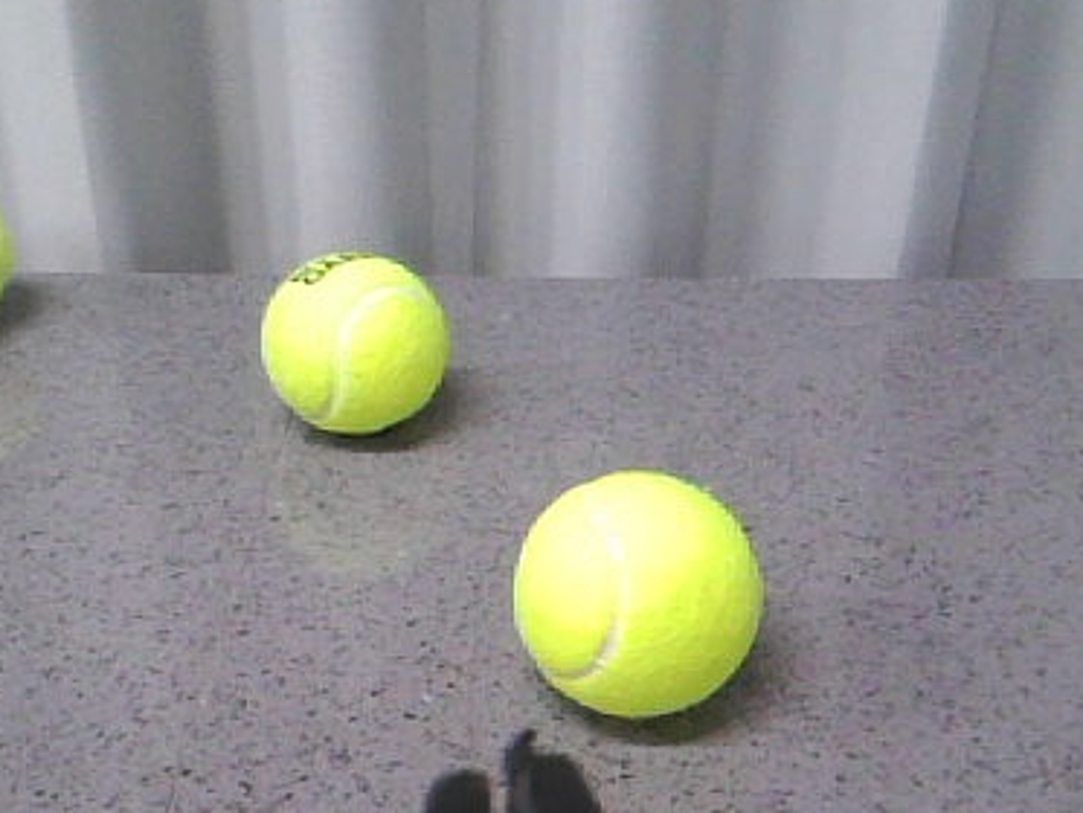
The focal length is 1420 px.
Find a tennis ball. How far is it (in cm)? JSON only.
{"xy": [637, 570], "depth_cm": 36.3}
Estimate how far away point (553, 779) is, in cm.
11.1
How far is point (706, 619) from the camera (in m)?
0.367
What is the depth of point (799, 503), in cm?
49.8
